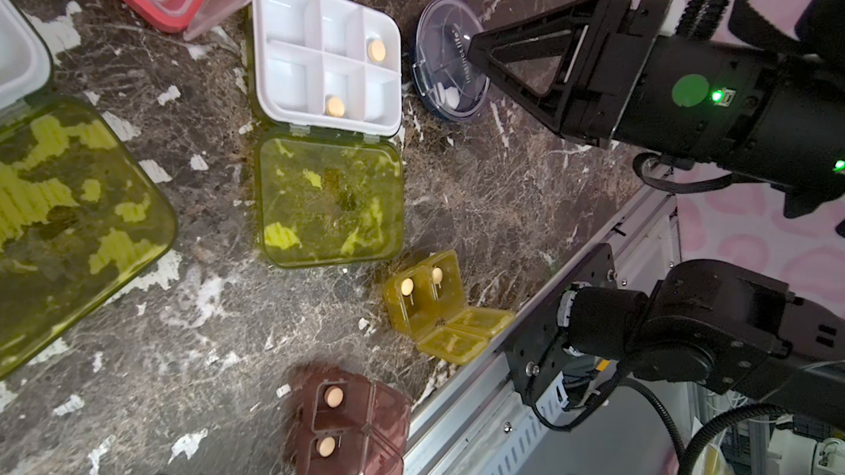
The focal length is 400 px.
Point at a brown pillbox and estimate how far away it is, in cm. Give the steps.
Pixel: (331, 428)
Endpoints: (289, 416), (405, 450)
Size in pixels = √((405 - 289)² + (450 - 416)²) = 121 px
True size ≈ 7.2 cm
Depth = focal length × true size / size in pixels = 400 × 7.2 / 121 = 23.8 cm
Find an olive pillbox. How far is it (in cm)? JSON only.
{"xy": [425, 293], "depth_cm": 26.9}
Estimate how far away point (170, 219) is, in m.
0.188
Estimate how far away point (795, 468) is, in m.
0.952
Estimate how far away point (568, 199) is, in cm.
40.6
